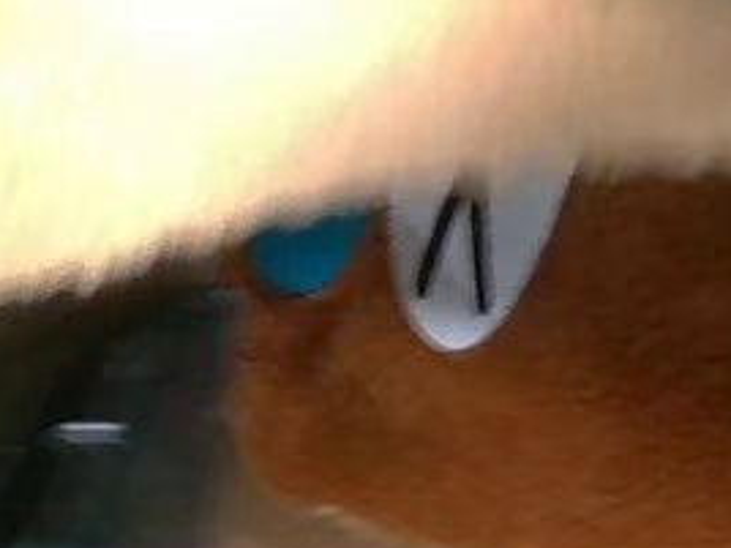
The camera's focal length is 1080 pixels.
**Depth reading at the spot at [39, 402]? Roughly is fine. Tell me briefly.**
The spot at [39, 402] is at a depth of 8 centimeters.

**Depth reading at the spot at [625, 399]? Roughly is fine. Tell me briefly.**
The spot at [625, 399] is at a depth of 11 centimeters.

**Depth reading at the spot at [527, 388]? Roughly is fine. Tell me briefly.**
The spot at [527, 388] is at a depth of 11 centimeters.

